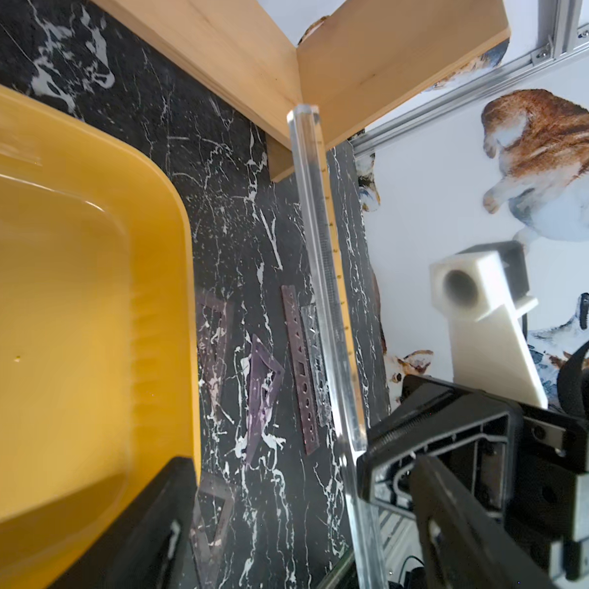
Q: Are my finger tips less than 66cm off from the stencil ruler at column 299, row 372? Format: JSON
A: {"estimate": true}
